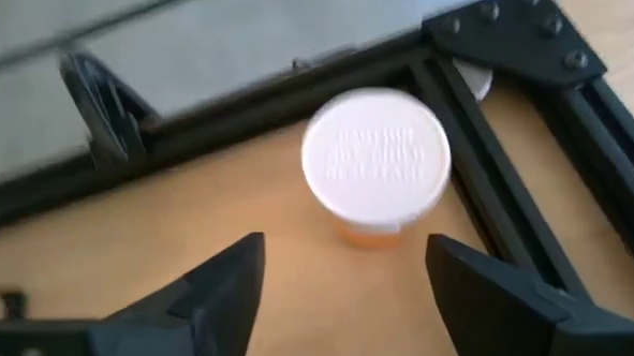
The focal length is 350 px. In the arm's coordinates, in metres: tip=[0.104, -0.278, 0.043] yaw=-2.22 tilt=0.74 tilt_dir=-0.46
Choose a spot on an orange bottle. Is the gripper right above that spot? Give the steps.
Orange bottle: at (377, 165)
Spot straight below the gripper: (355, 271)
Error right in the picture ~ 0.012 m
Error up in the picture ~ 0.023 m
Picture right, in the arm's axes = (cos(yaw), sin(yaw)) = (cos(-2.22), sin(-2.22)) = (-0.605, -0.797)
Picture up, in the arm's axes = (-sin(yaw), cos(yaw)) = (0.797, -0.605)
Move = error right * picture right + error up * picture up = 0.012 * (-0.605, -0.797) + 0.023 * (0.797, -0.605) = (0.011, -0.023) m
Target = tip + move = (0.104, -0.278) + (0.011, -0.023) = (0.115, -0.301) m
Length of the move = sqrt(0.011**2 + (-0.023)**2) = 0.025 m
Lined up (within 0.02 m)? 0.025 >= 0.02, so no
